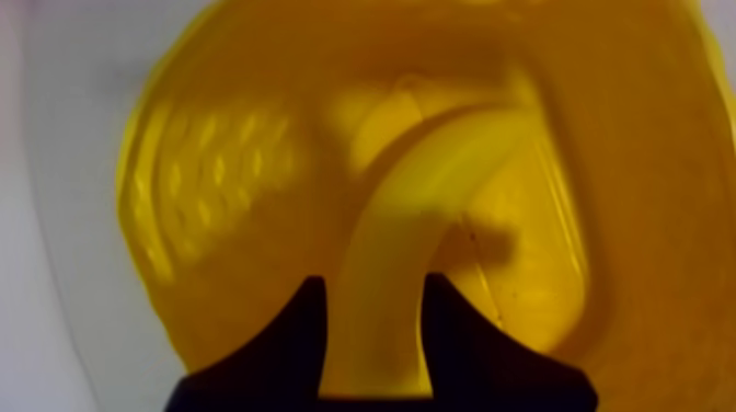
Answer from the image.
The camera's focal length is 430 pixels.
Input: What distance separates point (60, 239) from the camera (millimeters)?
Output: 288 millimeters
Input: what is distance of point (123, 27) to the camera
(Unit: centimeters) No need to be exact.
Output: 24 centimeters
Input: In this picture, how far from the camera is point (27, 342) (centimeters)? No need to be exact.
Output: 32 centimeters
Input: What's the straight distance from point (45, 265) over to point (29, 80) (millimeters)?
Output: 171 millimeters
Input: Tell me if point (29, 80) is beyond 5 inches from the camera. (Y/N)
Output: Y
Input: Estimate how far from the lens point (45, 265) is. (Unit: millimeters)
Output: 297 millimeters
